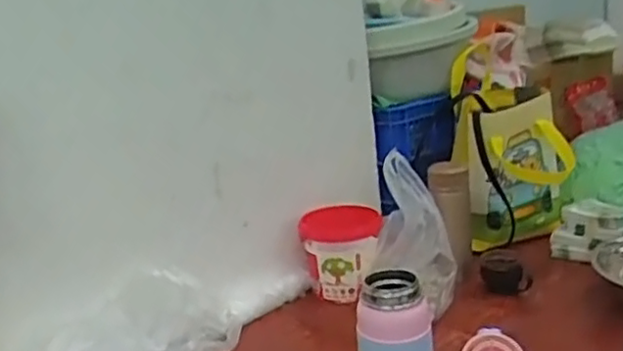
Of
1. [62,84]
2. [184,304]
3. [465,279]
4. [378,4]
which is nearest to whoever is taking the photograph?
[184,304]

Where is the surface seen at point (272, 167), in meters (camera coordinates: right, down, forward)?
(-0.062, -0.013, 1.057)

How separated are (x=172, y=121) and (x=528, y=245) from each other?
2.291 feet

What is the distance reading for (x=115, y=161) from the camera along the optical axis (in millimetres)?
1051

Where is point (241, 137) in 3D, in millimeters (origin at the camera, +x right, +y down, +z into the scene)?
(-105, -57, 992)

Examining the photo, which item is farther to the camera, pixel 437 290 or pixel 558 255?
pixel 558 255

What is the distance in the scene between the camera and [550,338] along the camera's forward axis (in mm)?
902

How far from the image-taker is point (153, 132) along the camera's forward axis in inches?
39.61

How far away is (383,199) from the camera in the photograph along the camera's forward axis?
4.164ft

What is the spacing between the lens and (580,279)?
1.04 m

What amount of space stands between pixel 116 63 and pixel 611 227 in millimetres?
843

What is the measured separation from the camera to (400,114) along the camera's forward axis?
4.316 ft

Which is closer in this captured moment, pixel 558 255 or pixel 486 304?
pixel 486 304

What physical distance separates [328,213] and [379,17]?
480mm

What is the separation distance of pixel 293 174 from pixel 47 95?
39.8 centimetres

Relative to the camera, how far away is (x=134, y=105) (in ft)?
3.23

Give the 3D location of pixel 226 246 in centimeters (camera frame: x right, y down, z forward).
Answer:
(-14.3, 11.9, 111.2)

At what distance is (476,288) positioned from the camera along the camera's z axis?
3.504ft

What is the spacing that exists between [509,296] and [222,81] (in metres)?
0.55

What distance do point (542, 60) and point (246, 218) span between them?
1.37 meters

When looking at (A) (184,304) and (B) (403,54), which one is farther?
(B) (403,54)

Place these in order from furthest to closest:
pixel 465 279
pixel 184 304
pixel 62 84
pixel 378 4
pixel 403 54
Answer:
1. pixel 403 54
2. pixel 378 4
3. pixel 465 279
4. pixel 62 84
5. pixel 184 304

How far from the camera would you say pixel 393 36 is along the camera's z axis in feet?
4.65
